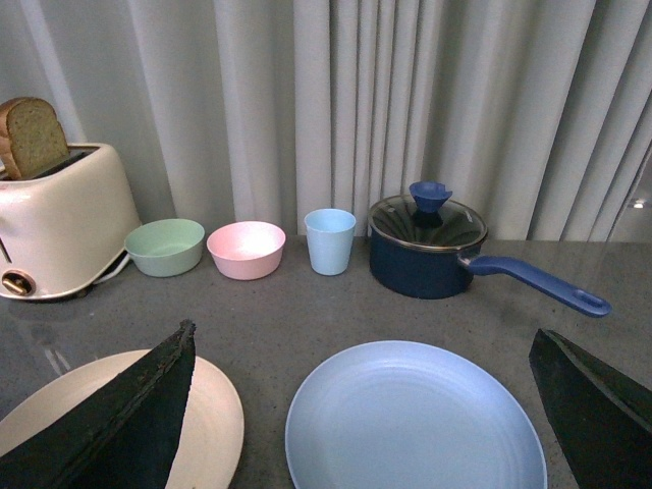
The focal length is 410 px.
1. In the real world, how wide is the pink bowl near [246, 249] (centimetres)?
The physical width of the pink bowl near [246, 249] comes out to 10.9 cm.
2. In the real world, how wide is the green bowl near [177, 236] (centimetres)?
The physical width of the green bowl near [177, 236] comes out to 11.2 cm.
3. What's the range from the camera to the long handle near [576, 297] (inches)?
The distance from the camera to the long handle near [576, 297] is 16.8 in.
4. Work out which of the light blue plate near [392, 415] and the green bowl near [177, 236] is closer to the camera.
Measured from the camera, the closer of the light blue plate near [392, 415] and the green bowl near [177, 236] is the light blue plate.
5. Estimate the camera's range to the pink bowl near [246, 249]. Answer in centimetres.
The depth of the pink bowl near [246, 249] is 66.4 cm.
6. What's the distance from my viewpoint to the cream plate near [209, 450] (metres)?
The cream plate near [209, 450] is at a depth of 0.354 m.
